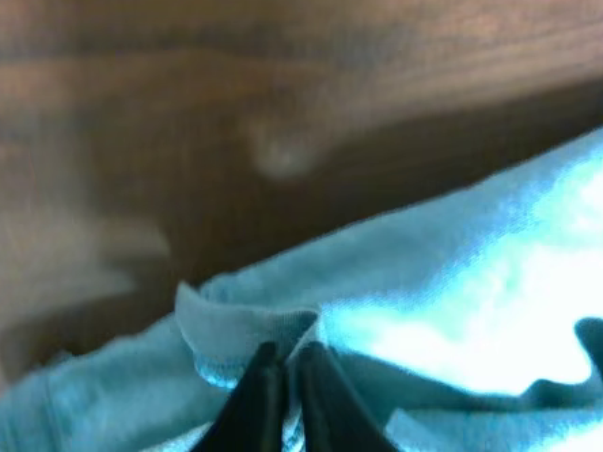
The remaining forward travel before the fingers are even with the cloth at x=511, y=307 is 1.0 cm.
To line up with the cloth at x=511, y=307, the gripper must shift right.
